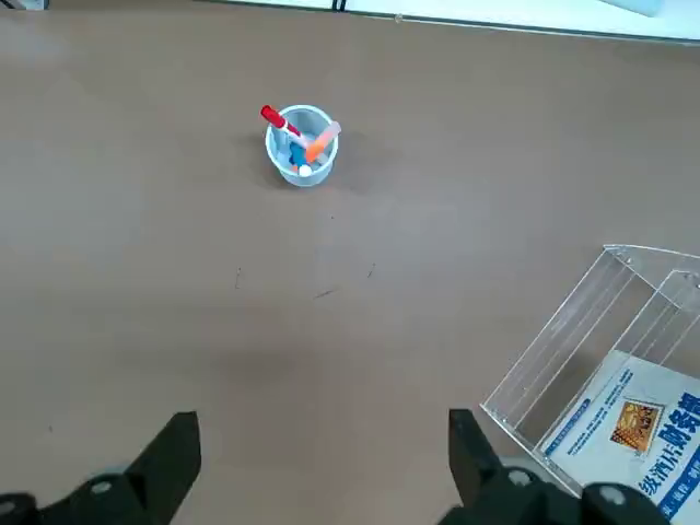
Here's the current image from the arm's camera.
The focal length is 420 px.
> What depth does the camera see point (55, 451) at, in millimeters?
612 millimeters
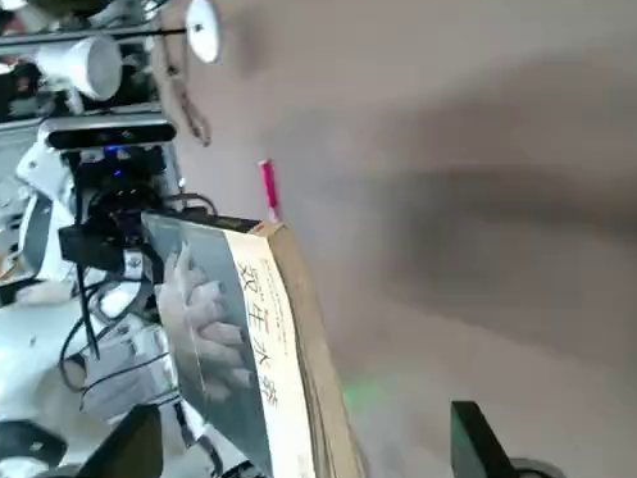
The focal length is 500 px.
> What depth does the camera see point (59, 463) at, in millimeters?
804 millimeters
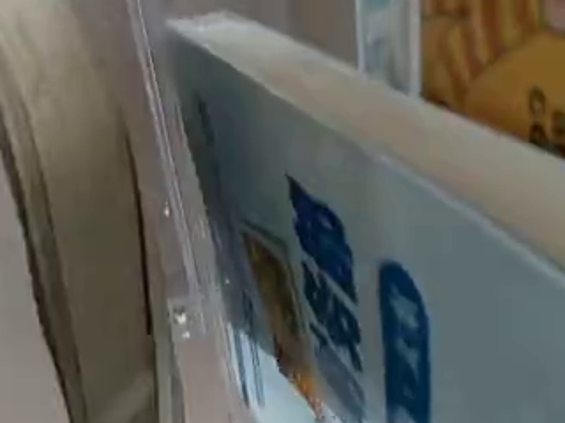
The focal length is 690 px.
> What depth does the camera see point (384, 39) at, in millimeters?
159 millimeters
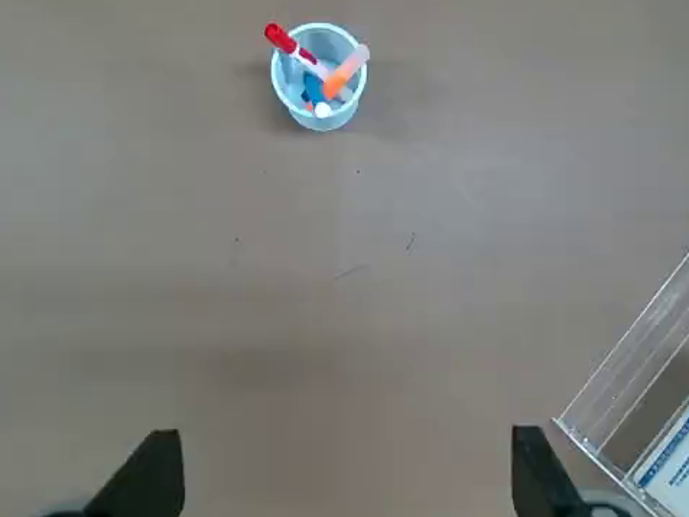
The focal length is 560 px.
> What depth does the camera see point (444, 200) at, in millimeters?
623 millimeters
